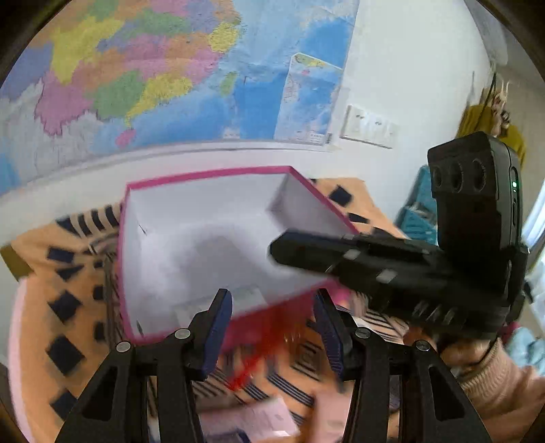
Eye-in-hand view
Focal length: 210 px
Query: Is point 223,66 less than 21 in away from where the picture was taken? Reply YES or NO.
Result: YES
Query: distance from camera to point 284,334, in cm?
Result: 25.6 cm
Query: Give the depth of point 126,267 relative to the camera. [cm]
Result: 18.0 cm
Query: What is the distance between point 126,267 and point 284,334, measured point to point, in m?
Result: 0.209 m
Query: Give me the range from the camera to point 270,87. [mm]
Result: 299 mm
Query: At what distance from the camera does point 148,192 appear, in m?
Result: 0.278 m
